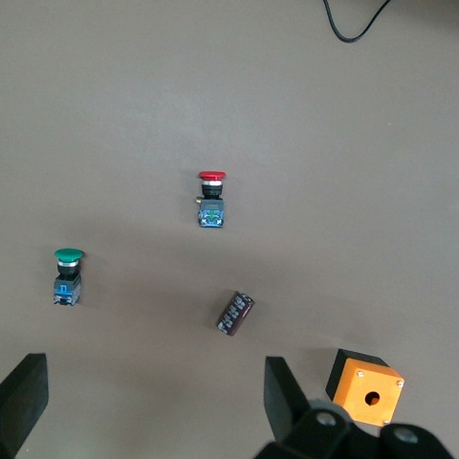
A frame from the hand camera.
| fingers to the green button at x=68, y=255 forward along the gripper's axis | 36 cm |
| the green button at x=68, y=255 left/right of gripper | left |
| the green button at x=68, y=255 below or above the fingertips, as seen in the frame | above |
